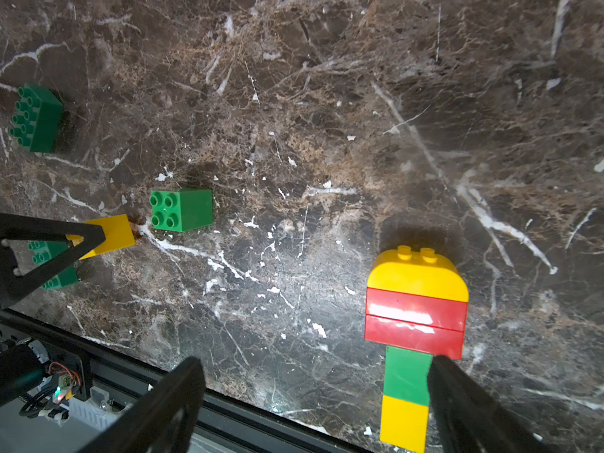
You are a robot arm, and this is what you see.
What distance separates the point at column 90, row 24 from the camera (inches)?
10.7in

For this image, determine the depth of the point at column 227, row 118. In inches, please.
9.1in

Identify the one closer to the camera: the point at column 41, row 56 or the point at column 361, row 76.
The point at column 361, row 76

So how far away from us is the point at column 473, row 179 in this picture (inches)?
6.7in

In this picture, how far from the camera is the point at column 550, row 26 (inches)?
5.6in

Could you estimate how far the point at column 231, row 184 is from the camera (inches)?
9.5in

